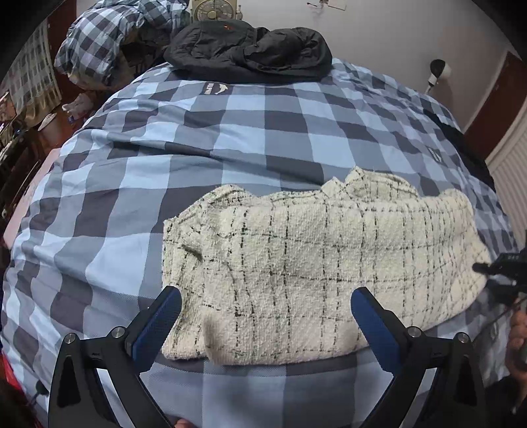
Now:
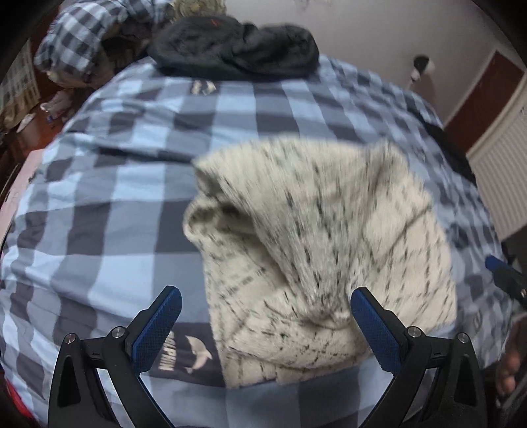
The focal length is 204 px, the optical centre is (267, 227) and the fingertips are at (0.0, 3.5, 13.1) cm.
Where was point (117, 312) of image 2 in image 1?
[111, 289]
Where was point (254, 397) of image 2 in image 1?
[244, 390]
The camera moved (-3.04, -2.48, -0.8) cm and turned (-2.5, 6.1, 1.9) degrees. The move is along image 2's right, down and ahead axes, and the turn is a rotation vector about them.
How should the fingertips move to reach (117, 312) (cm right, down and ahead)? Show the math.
In image 1: (111, 289)
Lens distortion: too large to triangulate
Depth ≈ 16.9 cm
Right of the camera ≈ -17.0 cm
Down from the camera ≈ 9.6 cm
From the fingertips = (right, down, depth) − fingertips = (-17.0, 9.6, 16.9) − (0.0, 3.5, 13.1) = (-17.0, 6.1, 3.8) cm
Is that point where the fingertips would close? no
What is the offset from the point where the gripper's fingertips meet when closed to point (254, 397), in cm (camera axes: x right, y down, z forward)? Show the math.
In image 1: (244, 390)
Lens distortion: too large to triangulate
Depth ≈ 16.2 cm
Right of the camera ≈ -1.4 cm
Down from the camera ≈ 18.3 cm
From the fingertips = (right, down, depth) − fingertips = (-1.4, 18.3, 16.2) − (0.0, 3.5, 13.1) = (-1.4, 14.8, 3.1) cm
Is that point where the fingertips would close? no
